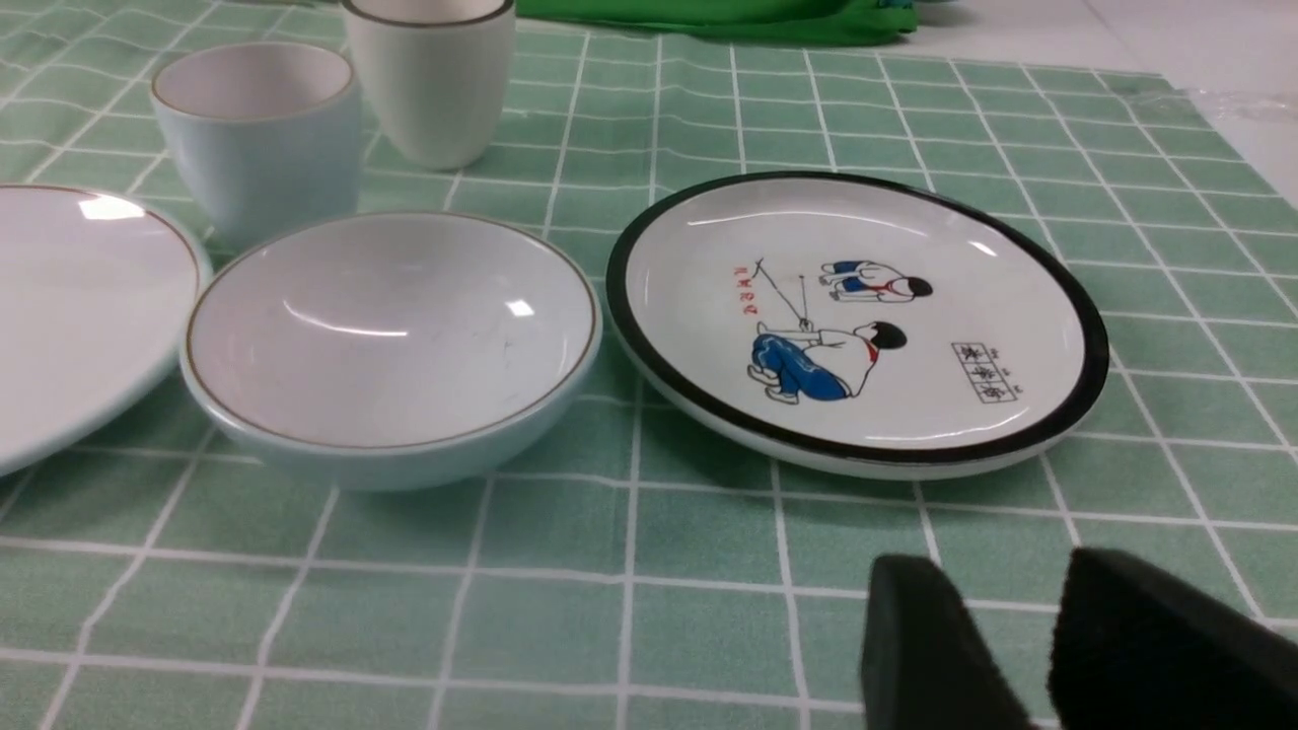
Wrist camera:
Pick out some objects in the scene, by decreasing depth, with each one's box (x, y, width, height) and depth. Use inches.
white cup: [341, 0, 174, 169], 16.3 in
white plate: [606, 172, 502, 294], 15.1 in
white plate: [0, 186, 211, 288], 14.1 in
white bowl: [181, 213, 421, 278], 13.4 in
white cup: [151, 42, 211, 208], 13.3 in

